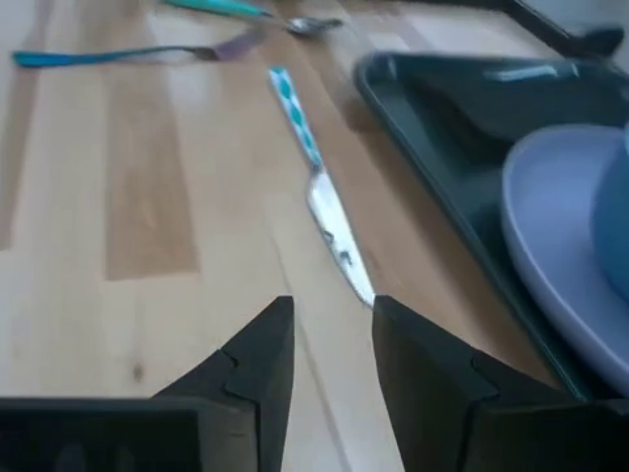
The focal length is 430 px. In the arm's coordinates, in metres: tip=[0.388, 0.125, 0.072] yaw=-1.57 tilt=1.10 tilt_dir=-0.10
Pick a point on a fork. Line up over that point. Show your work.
Fork: at (70, 59)
Spot straight below the gripper: (280, 423)
Offset right in the image ~ -0.169 m
Offset up in the image ~ 0.256 m
Image right, in the arm's axes = (cos(yaw), sin(yaw)) = (cos(-1.57), sin(-1.57)) = (0.001, -1.000)
Image up, in the arm's axes = (-sin(yaw), cos(yaw)) = (1.000, 0.001)
Move = offset right * image right + offset up * image up = -0.169 * (0.001, -1.000) + 0.256 * (1.000, 0.001) = (0.256, 0.169) m
Goal = tip + move = (0.388, 0.125) + (0.256, 0.169) = (0.644, 0.294) m
Length of the move = sqrt(0.256**2 + 0.169**2) = 0.307 m
Lined up to begin with (within 0.02 m)? 0.307 >= 0.02, so no
